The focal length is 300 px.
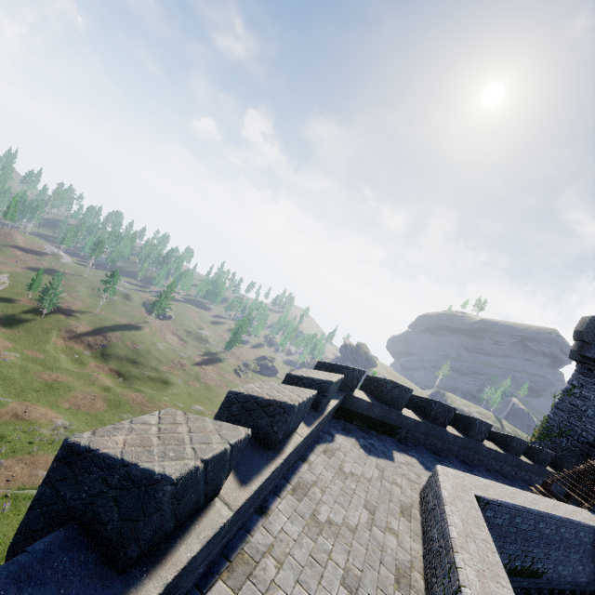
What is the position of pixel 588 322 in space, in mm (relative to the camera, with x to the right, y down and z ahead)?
(19686, 1664, 20094)

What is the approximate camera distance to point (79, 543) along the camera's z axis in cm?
248

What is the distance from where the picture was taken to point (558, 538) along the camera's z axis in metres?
10.4

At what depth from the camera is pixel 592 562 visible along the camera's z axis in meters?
12.0

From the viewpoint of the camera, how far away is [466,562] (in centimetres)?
496

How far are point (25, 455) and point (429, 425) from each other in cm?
3588

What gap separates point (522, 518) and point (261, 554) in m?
9.36

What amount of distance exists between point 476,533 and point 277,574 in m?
4.40

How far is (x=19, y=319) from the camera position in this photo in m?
56.8

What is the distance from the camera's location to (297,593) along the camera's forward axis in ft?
13.6

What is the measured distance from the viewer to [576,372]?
66.7ft

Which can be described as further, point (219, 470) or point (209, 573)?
point (209, 573)

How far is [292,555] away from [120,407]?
52.2 metres

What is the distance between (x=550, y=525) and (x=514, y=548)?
5.42ft

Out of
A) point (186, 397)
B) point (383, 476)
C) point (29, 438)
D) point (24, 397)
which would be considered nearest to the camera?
point (383, 476)

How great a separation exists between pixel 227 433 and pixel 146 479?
1.04m

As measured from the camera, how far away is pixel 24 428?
31.8 m

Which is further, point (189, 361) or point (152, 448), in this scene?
point (189, 361)

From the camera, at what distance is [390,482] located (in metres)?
8.48

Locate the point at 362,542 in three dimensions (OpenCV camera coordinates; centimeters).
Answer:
(124, 469, 569)

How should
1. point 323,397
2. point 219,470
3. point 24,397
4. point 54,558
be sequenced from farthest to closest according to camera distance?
1. point 24,397
2. point 323,397
3. point 219,470
4. point 54,558

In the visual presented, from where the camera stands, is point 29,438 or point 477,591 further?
point 29,438

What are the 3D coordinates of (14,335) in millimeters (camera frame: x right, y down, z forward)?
(-50641, 6735, 53219)
